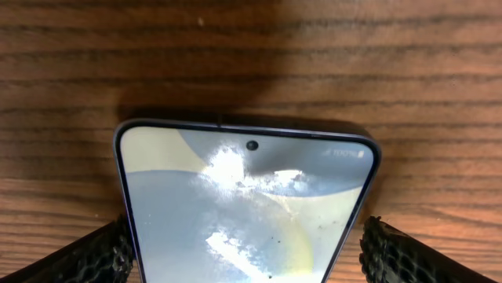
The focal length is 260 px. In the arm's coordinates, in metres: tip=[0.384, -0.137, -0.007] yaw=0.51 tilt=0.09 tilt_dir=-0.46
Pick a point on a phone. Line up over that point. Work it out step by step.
Phone: at (245, 193)
Spot straight below the gripper: (249, 232)
Offset right in the picture ≈ -0.002 m
Offset up in the picture ≈ 0.022 m
Picture right, in the arm's axes = (cos(yaw), sin(yaw)) = (cos(0.51), sin(0.51)) = (0.873, 0.488)
Picture up, in the arm's axes = (-sin(yaw), cos(yaw)) = (-0.488, 0.873)
Move = offset right * picture right + offset up * picture up = -0.002 * (0.873, 0.488) + 0.022 * (-0.488, 0.873) = (-0.012, 0.018) m
Target = tip + move = (0.384, -0.137) + (-0.012, 0.018) = (0.372, -0.119) m
Distance to move = sqrt((-0.012)^2 + 0.018^2) = 0.022 m
Lined up before the move (within 0.02 m)? 0.022 >= 0.02, so no
